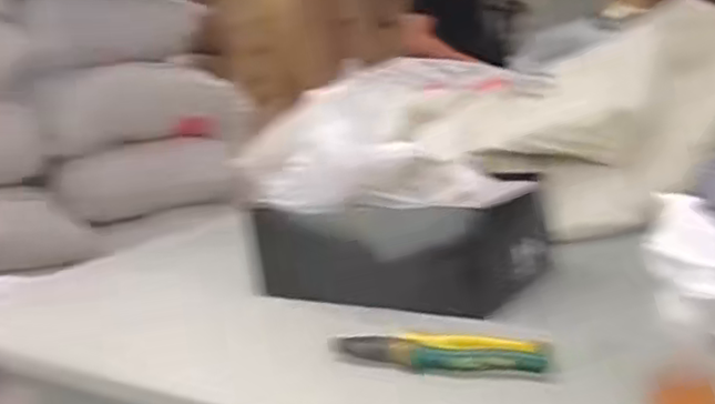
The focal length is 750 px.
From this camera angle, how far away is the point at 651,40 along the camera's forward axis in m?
1.105

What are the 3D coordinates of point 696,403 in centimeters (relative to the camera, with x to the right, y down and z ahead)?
(22.8, 13.5, 50.6)

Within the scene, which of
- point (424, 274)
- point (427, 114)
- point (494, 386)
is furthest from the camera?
point (427, 114)

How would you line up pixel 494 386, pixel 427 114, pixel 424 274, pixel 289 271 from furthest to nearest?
1. pixel 427 114
2. pixel 289 271
3. pixel 424 274
4. pixel 494 386

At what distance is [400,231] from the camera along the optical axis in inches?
31.13

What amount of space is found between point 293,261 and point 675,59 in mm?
632

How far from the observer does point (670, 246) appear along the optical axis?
0.502 meters

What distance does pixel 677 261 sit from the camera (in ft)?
1.636

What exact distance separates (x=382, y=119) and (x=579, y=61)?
0.358 metres

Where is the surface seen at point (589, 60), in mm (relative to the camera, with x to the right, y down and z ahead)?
(372, -227, 1206)

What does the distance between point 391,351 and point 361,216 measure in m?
0.194

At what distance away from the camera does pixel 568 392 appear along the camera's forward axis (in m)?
0.579

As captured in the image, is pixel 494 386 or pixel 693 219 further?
pixel 494 386

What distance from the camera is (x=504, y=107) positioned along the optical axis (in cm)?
104.1

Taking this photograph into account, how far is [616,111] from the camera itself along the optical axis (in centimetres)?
92.9

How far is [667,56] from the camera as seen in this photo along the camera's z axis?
108.7cm

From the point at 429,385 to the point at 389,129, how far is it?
0.531m

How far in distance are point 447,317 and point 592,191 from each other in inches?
11.80

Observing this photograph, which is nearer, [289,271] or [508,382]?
[508,382]

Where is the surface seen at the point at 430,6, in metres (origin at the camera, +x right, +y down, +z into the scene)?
(0.236, -0.632, 2.413)

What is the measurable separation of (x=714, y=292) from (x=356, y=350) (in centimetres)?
30.8

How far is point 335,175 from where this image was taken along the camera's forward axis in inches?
32.98

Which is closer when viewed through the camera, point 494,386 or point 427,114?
point 494,386
